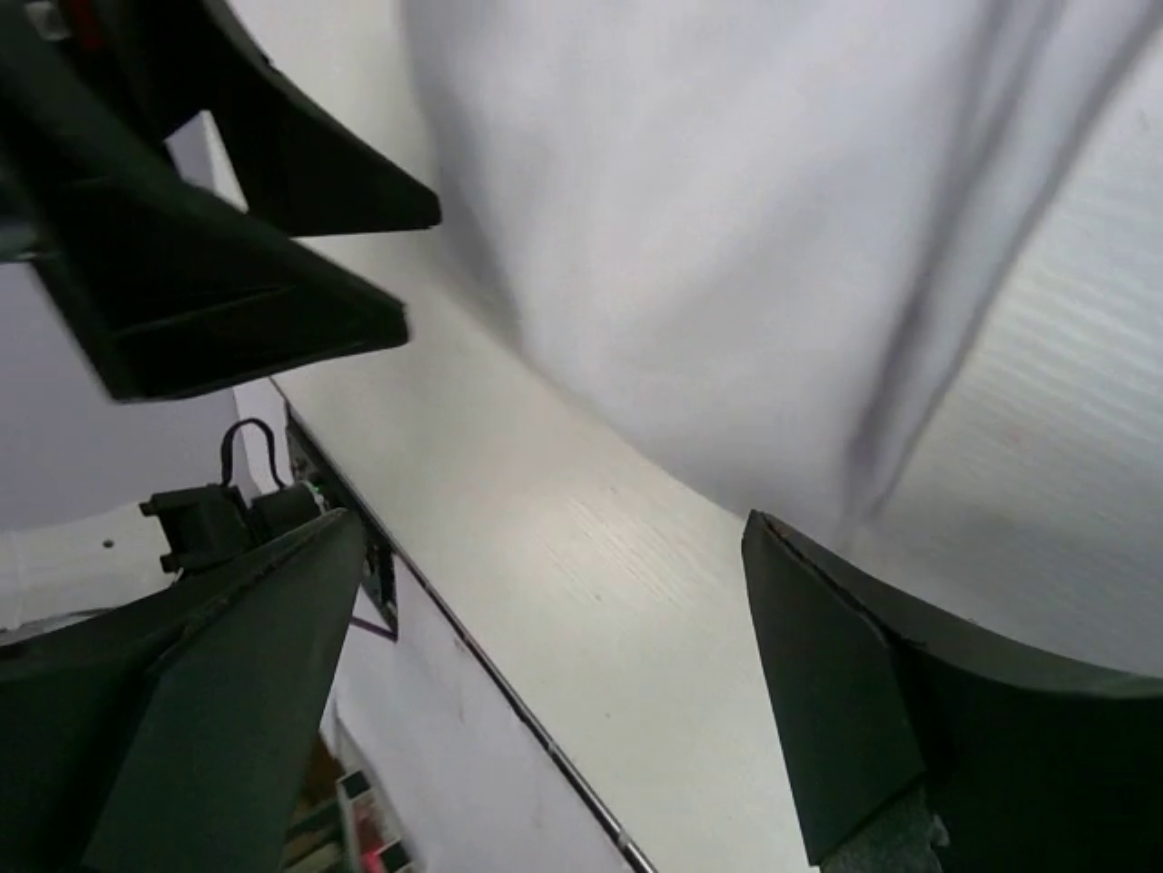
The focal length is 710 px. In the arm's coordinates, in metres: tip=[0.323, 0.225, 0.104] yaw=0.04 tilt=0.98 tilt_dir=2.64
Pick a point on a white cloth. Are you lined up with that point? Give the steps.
White cloth: at (745, 217)
Going straight down, the gripper lands at: (822, 417)
Offset right in the image ≈ -0.033 m
Offset up in the image ≈ 0.050 m
Image right, in the arm's axes = (cos(yaw), sin(yaw)) = (cos(0.04), sin(0.04)) = (0.999, 0.040)
Image up, in the arm's axes = (-sin(yaw), cos(yaw)) = (-0.040, 0.999)
Move = offset right * image right + offset up * image up = -0.033 * (0.999, 0.040) + 0.050 * (-0.040, 0.999) = (-0.035, 0.049) m
Goal = tip + move = (0.323, 0.225) + (-0.035, 0.049) = (0.288, 0.274) m
Distance to move = sqrt((-0.035)^2 + 0.049^2) = 0.060 m
Lined up (within 0.02 m)? 0.060 >= 0.02, so no
